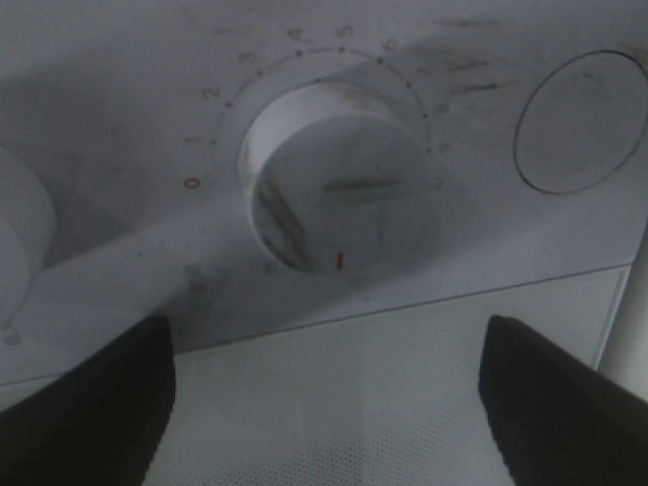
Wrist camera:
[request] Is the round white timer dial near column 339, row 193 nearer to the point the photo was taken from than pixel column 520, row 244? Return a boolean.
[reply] true
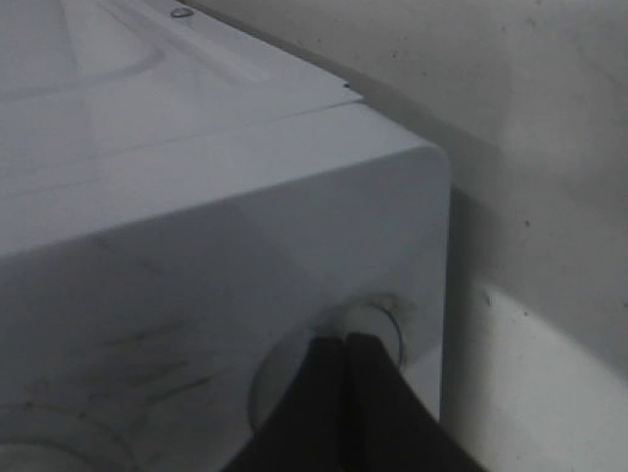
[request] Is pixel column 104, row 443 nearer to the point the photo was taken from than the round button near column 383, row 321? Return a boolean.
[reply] true
